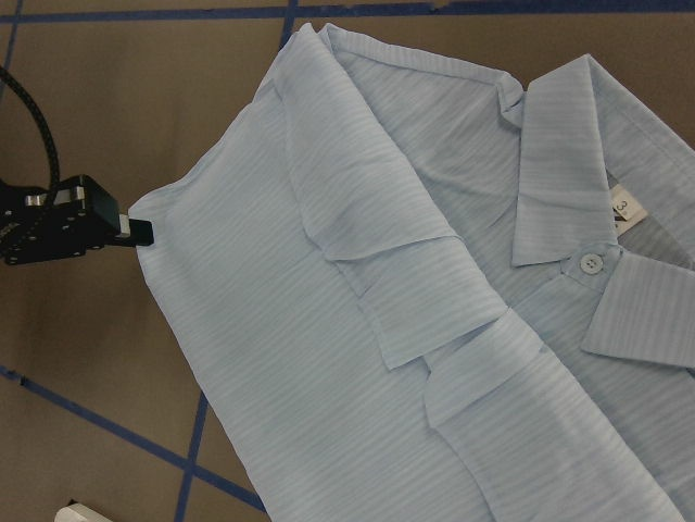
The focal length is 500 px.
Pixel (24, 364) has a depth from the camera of 52 cm.
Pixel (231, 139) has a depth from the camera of 43 cm.
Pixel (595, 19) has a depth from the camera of 32 cm.
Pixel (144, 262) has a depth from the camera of 45 cm.
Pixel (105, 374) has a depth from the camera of 47 cm.
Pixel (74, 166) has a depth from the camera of 51 cm.
